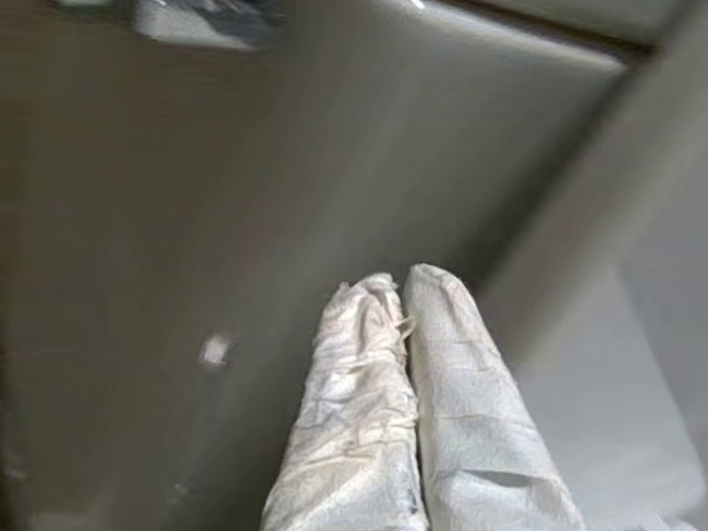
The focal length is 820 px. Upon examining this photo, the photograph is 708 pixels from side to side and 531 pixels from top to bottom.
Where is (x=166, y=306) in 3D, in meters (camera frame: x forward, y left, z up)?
(0.229, 0.053, -0.012)

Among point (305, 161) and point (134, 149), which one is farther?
point (134, 149)

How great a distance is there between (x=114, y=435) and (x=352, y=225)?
0.141 m

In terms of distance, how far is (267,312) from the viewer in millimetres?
192

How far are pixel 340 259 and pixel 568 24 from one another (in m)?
0.065

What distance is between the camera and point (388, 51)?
14.9cm

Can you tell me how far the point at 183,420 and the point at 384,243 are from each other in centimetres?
8.6

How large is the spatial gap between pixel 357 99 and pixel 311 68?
1.2cm

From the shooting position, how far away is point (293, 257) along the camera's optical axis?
18.1 centimetres

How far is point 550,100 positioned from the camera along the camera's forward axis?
0.167 m

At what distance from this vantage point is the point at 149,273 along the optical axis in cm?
23.5

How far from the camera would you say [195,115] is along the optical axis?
20.2 cm

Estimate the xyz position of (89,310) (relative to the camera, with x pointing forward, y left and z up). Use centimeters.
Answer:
(28.0, 9.2, -1.5)

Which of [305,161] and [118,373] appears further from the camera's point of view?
[118,373]

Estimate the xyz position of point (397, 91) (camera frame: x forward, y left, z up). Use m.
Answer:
(0.154, -0.008, 0.031)

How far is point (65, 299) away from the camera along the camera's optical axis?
30.3 centimetres

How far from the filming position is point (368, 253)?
0.602ft

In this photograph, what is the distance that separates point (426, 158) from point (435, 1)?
3.2 centimetres

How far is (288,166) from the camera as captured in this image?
0.566 feet
